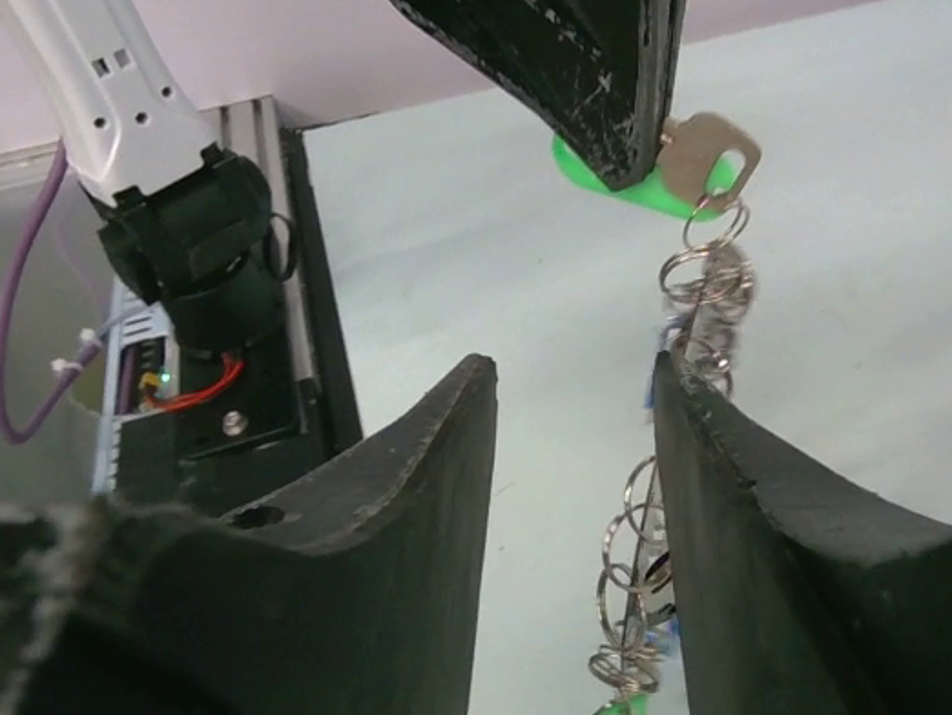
Lateral offset, tool tip to the keys near (704,163) (meters)?
Answer:
right 0.031
Would moving the gripper 0.043 metres in its pointing direction leave it still before the keys near (704,163)?
Answer:
yes
